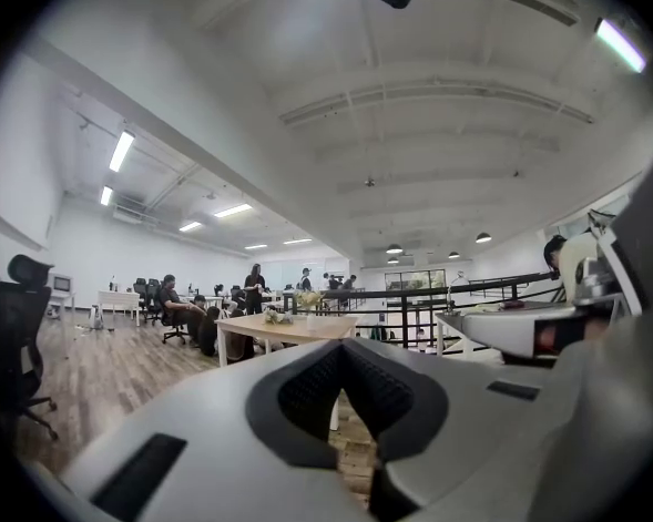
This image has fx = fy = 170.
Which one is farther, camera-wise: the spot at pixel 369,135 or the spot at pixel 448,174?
The more distant is the spot at pixel 448,174.
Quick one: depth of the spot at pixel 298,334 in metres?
Its depth is about 1.10m.
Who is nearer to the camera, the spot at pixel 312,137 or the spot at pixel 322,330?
I'd say the spot at pixel 322,330.
